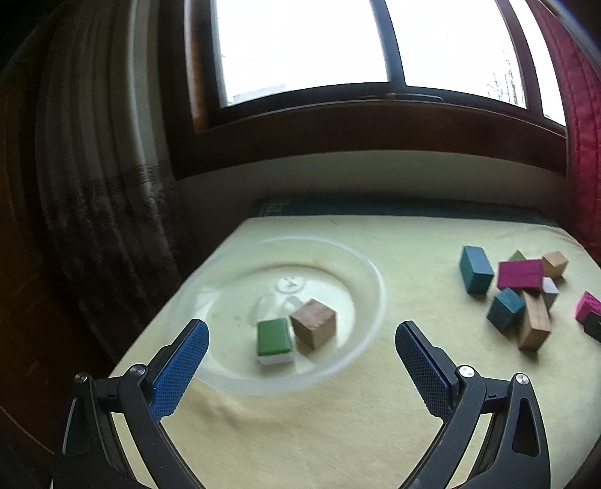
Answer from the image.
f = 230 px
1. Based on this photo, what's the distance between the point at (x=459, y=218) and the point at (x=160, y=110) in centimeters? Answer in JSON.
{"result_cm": 79.9}
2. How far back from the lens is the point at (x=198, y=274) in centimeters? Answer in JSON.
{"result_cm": 27.1}
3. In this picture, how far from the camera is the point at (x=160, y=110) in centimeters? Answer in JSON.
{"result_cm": 47.8}
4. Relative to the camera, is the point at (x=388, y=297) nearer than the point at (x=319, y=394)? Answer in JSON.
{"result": false}
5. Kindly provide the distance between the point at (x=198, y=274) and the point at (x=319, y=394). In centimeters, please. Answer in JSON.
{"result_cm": 20.2}
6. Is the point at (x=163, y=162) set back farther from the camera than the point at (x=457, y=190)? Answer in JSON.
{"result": true}
